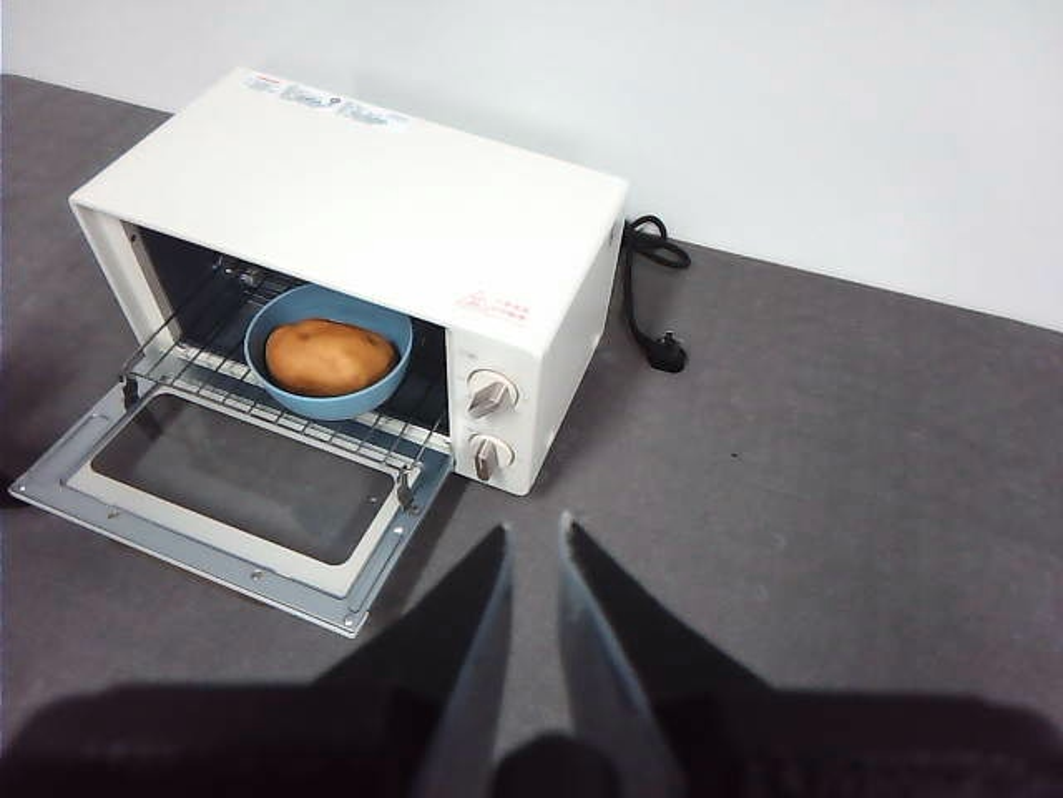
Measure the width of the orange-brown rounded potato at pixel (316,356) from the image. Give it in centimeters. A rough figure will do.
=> 6
